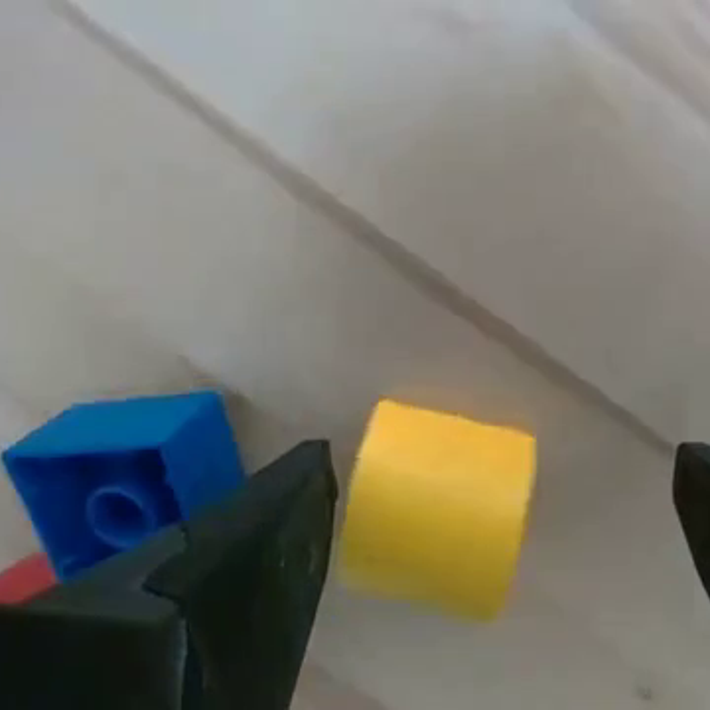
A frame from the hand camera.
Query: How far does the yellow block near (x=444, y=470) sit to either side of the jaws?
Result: left by 0.4 in
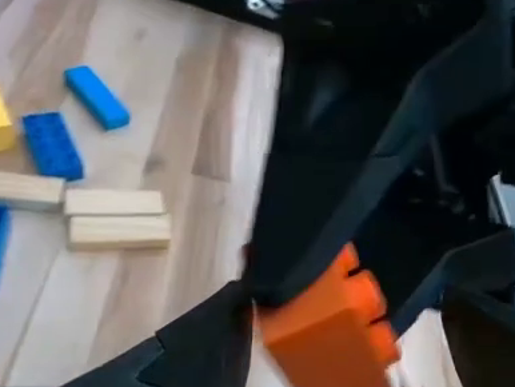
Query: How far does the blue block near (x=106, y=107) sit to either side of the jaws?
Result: left by 8.2 in
